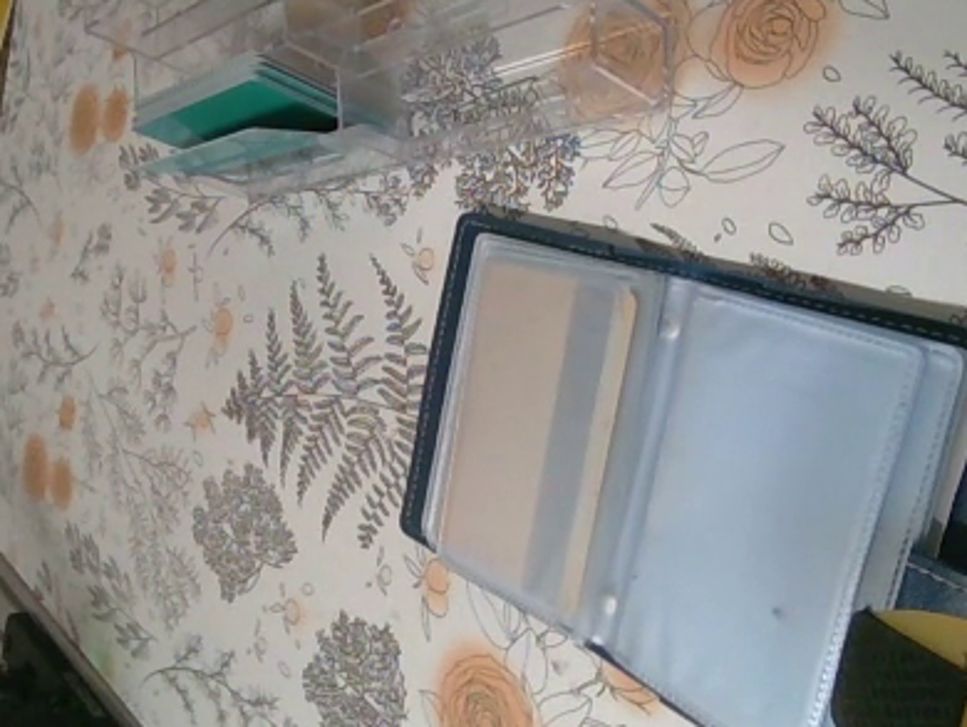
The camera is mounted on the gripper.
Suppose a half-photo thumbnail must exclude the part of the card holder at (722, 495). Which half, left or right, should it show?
left
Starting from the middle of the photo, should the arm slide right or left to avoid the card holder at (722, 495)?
left
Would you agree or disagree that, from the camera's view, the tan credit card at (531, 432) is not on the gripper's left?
agree
